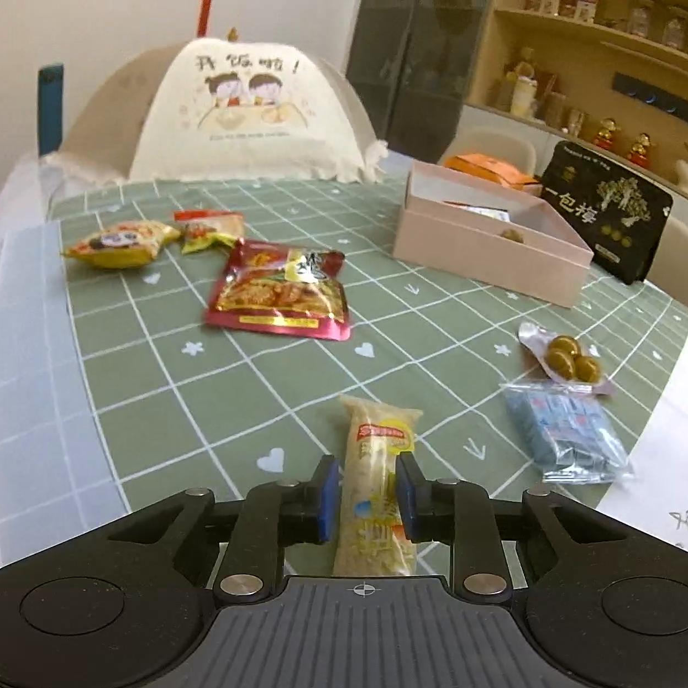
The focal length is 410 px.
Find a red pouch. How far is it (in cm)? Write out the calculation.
Location: (279, 293)
Edge pixels: (217, 282), (345, 296)
Size in pixels = √((345 − 217)² + (296 − 282)²) = 129 px
Physical size ≈ 9.6 cm
Depth = focal length × physical size / size in pixels = 410 × 9.6 / 129 = 30.5 cm
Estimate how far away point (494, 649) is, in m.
0.046
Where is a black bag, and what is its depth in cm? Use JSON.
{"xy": [608, 210], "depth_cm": 53.1}
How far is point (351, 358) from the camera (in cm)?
26.2
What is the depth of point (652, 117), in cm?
104.9
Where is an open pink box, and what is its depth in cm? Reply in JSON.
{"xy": [494, 243], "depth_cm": 36.8}
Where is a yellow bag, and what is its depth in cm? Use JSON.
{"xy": [121, 249], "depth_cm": 27.2}
